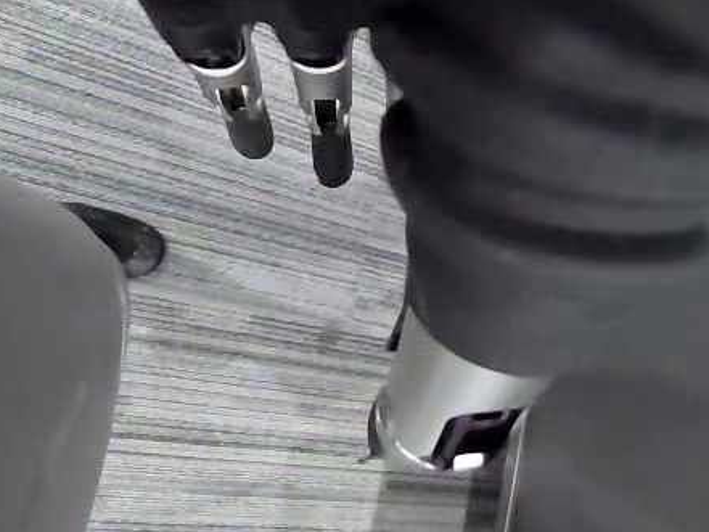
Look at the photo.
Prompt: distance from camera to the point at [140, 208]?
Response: Estimated at 0.569 m.

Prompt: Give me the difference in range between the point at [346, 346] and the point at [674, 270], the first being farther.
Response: by 0.593 m

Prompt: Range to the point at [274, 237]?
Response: About 0.611 m.

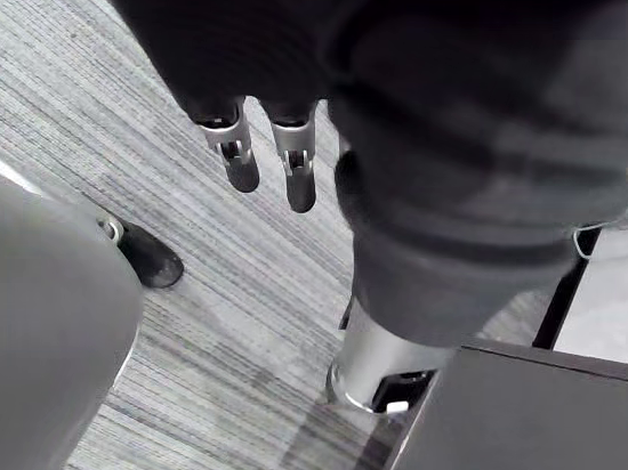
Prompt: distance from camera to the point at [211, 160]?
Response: Estimated at 0.618 m.

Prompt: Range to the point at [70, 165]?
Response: About 0.558 m.

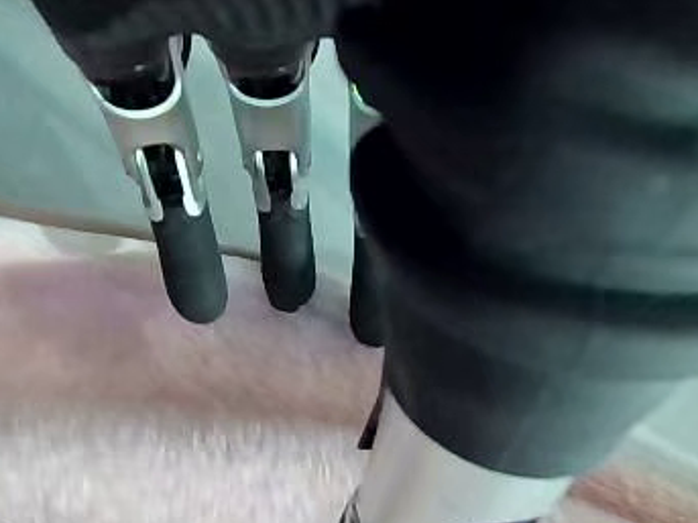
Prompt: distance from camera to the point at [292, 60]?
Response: Estimated at 0.128 m.

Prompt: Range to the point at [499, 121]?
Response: About 0.055 m.

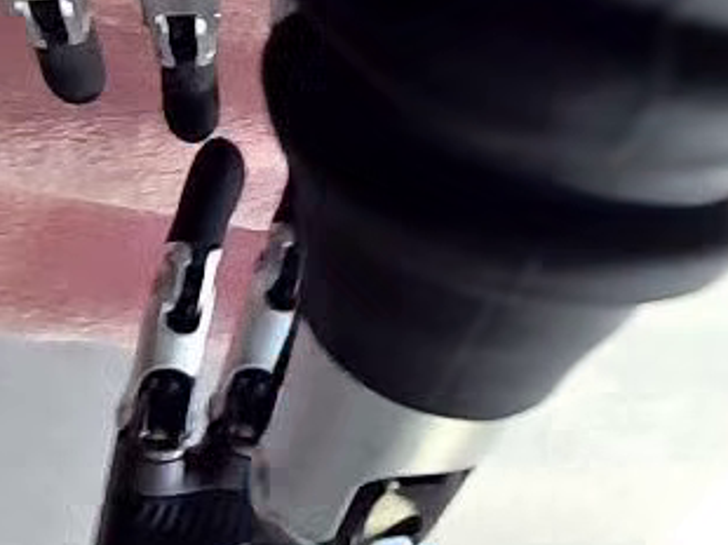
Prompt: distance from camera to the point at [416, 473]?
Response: Estimated at 0.110 m.

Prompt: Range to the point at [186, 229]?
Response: About 0.164 m.

